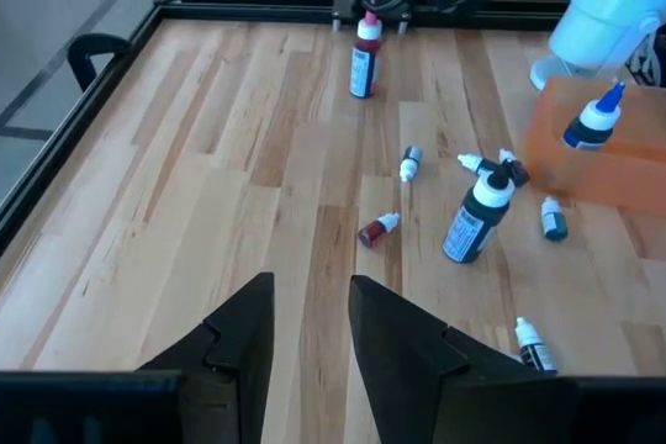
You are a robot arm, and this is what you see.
If objects are stored in an array ordered by image column, with index 0 at the left, which gets the last index: the pink bottle near (369, 30) or the blue-capped bottle near (591, 128)? -> The blue-capped bottle.
From the camera's angle, does the blue-capped bottle near (591, 128) head right if it's pushed away from the pink bottle near (369, 30)? -> Yes.
If detections are sorted by top-left-origin y in descending order, which comes first, the blue-capped bottle near (591, 128) or the pink bottle near (369, 30)? -> The blue-capped bottle.
